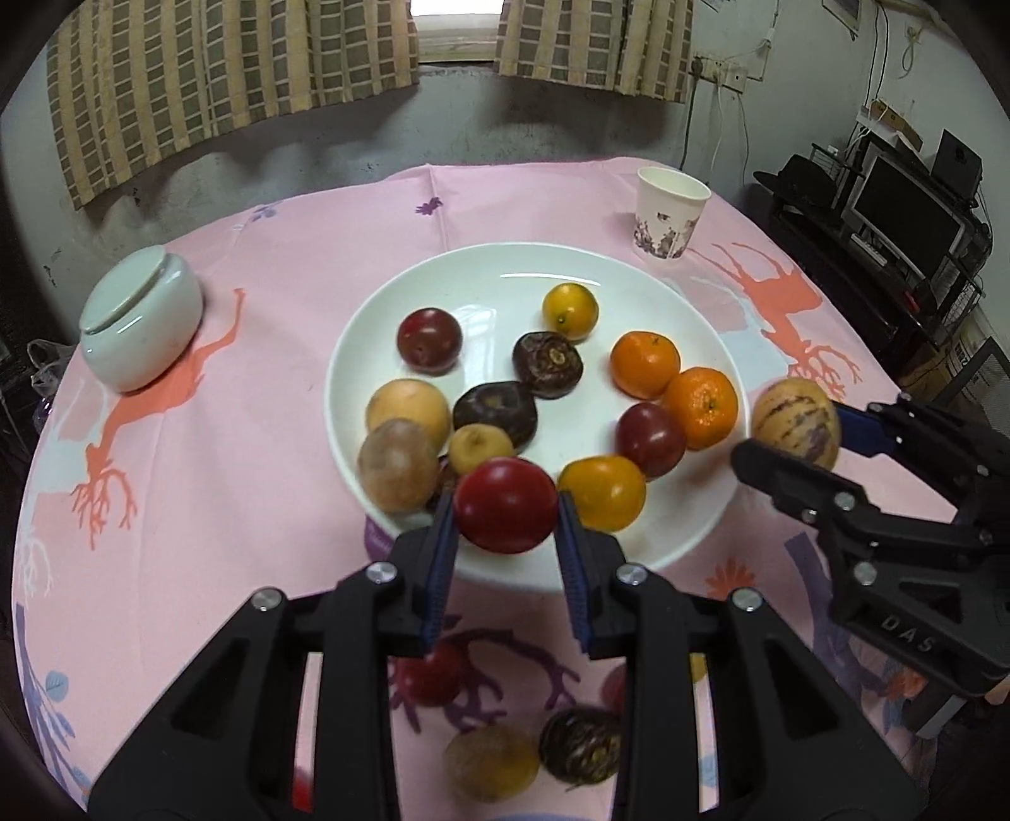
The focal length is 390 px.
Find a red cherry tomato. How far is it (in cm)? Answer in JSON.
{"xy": [506, 503], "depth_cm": 10.4}
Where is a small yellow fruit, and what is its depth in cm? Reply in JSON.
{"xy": [569, 306], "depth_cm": 24.1}
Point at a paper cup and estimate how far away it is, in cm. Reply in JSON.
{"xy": [671, 197], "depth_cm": 27.9}
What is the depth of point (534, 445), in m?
0.218
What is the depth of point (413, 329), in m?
0.220
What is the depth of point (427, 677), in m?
0.127
